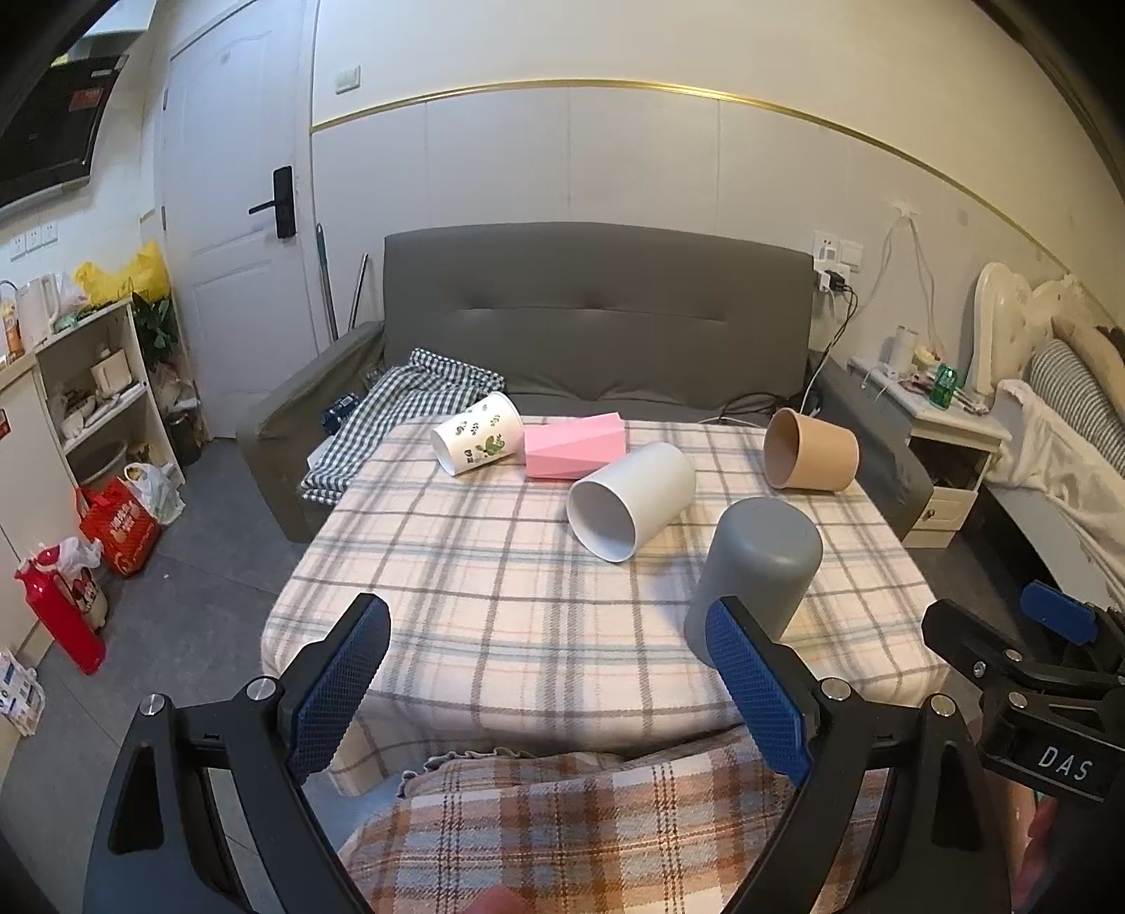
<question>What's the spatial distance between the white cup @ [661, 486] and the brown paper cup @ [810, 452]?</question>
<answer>My estimate is 18.1cm.</answer>
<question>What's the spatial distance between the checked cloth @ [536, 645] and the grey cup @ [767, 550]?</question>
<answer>My estimate is 15.9cm.</answer>
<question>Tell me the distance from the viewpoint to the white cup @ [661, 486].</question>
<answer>Close to 33.2cm.</answer>
